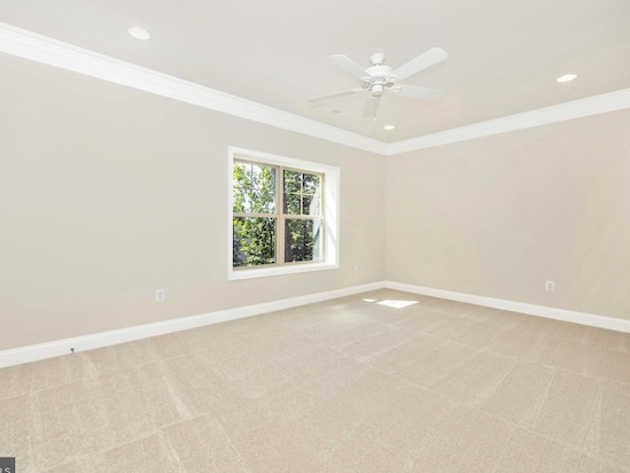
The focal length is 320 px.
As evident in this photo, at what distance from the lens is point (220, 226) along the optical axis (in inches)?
149

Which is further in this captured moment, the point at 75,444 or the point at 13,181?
the point at 13,181

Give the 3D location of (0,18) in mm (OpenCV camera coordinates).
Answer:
(-2357, -1627, 2281)

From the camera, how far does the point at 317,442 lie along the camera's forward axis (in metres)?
1.74

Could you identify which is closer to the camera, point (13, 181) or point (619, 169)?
point (13, 181)

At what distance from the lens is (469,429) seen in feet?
6.18

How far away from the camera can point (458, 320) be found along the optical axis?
4035 millimetres

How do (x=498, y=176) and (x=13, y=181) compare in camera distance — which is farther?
(x=498, y=176)

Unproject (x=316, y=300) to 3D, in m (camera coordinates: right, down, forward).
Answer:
(0.01, 0.98, 4.87)

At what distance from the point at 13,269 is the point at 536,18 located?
4.50 metres

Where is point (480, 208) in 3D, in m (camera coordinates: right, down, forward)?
(2.48, -0.42, 4.88)

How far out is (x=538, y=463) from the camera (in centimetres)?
164

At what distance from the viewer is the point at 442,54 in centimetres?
217

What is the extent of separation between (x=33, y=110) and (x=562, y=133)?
5.73 m

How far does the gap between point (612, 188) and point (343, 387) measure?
12.9 ft

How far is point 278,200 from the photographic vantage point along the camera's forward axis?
184 inches

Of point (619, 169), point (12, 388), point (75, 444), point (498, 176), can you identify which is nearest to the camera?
point (75, 444)

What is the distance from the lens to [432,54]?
7.14 ft

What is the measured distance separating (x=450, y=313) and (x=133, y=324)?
3857 mm

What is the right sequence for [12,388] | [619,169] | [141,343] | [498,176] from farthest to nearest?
[498,176] → [619,169] → [141,343] → [12,388]

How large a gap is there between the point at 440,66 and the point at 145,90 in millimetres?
2911

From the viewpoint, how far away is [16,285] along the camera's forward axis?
2.52 metres

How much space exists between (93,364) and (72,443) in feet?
3.53
